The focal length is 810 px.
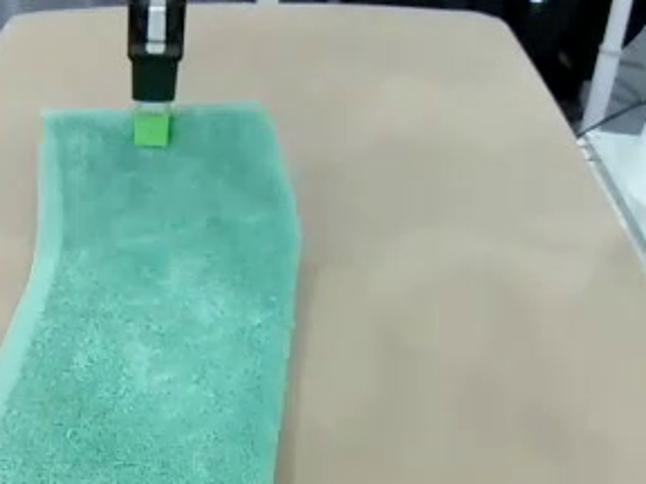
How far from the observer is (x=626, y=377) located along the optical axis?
0.520 metres

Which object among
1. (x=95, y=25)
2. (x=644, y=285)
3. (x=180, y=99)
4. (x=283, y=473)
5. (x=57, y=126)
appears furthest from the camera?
(x=95, y=25)

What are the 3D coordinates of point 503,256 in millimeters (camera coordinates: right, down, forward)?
(136, 8, 607)

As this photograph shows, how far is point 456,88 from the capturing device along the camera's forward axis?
2.684 ft

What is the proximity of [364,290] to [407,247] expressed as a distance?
6.1cm

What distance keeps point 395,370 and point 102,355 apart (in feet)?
0.610

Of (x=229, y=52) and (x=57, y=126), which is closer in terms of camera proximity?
(x=57, y=126)

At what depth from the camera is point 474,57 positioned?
2.888 feet

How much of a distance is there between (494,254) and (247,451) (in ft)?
0.856

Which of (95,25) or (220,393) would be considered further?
(95,25)

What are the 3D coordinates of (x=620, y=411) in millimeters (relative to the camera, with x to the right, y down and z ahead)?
(195, 102, 497)

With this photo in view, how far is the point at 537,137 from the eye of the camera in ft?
2.470

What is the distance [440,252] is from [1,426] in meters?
0.336

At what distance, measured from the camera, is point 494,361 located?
52.1 cm

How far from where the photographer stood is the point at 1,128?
718 mm

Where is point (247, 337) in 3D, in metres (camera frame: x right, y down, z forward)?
(-0.048, 0.061, 0.518)

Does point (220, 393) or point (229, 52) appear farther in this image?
point (229, 52)

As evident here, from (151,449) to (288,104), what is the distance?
1.357 feet

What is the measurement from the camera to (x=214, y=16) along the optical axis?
924 mm

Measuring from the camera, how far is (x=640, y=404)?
50.3cm

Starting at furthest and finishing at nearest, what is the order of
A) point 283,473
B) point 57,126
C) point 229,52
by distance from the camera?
point 229,52 → point 57,126 → point 283,473

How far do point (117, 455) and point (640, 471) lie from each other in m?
0.313

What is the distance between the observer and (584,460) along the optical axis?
46.3cm
